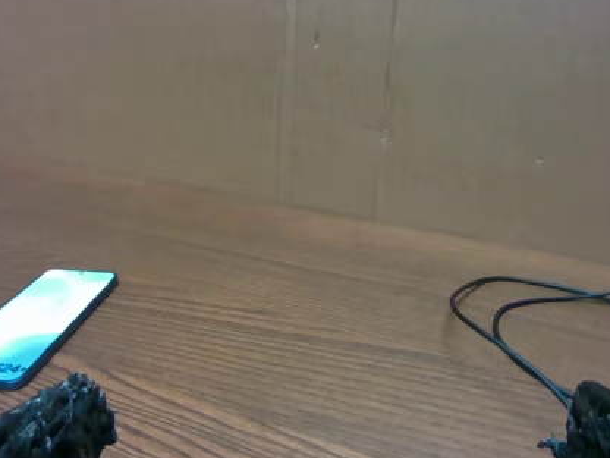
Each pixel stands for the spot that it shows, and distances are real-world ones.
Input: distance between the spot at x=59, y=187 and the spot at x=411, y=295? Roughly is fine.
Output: 585mm
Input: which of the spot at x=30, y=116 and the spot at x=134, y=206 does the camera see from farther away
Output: the spot at x=30, y=116
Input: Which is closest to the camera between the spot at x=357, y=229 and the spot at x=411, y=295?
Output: the spot at x=411, y=295
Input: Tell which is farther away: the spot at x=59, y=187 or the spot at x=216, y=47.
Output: the spot at x=59, y=187
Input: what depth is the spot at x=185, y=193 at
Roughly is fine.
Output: 743mm
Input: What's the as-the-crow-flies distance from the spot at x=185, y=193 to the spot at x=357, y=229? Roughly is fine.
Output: 283mm
